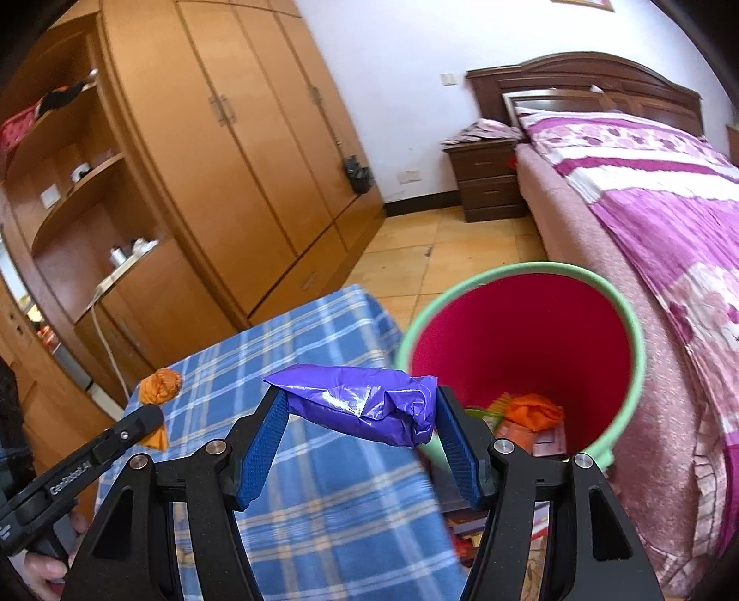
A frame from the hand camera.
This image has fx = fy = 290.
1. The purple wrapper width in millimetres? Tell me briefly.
It measures about 29 mm.
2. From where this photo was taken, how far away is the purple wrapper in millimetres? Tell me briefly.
105 mm.
